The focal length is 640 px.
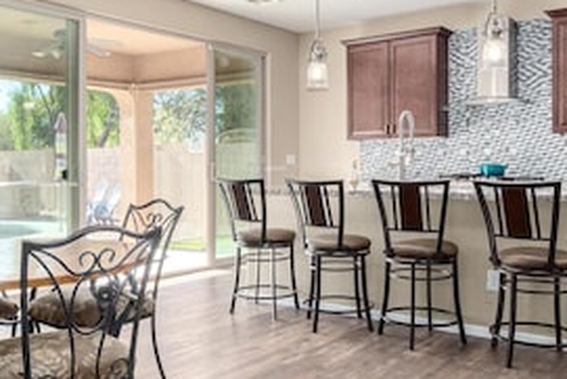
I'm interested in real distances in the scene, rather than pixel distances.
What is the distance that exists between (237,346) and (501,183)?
177cm

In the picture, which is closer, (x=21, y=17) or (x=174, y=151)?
(x=21, y=17)

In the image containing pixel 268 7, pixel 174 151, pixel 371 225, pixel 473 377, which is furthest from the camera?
pixel 174 151

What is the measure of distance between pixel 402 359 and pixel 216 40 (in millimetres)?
4111

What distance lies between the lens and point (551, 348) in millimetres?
3884

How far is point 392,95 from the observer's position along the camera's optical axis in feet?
22.0

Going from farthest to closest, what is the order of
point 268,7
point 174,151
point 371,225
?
point 174,151, point 268,7, point 371,225

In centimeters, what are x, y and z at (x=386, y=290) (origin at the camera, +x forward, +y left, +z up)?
(410, -63, -63)

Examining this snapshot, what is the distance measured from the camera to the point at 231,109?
6.88 meters

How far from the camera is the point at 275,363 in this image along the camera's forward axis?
3.53 meters

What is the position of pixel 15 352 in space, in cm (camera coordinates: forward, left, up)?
(195, 83, -50)

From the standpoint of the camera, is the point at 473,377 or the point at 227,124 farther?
the point at 227,124

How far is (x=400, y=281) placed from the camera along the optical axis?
4455 millimetres

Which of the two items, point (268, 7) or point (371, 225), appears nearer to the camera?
point (371, 225)

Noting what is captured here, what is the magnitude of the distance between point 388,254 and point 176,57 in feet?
16.6

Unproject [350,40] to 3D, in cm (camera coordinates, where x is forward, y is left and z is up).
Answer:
(698, -72, 163)

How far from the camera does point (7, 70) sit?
15.3ft

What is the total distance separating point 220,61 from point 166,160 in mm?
1844

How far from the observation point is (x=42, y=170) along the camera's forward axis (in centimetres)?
491

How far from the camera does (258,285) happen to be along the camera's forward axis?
4885 mm

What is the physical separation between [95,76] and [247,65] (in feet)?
7.76

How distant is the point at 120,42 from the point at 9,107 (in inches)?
126

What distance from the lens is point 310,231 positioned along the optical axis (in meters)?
4.92
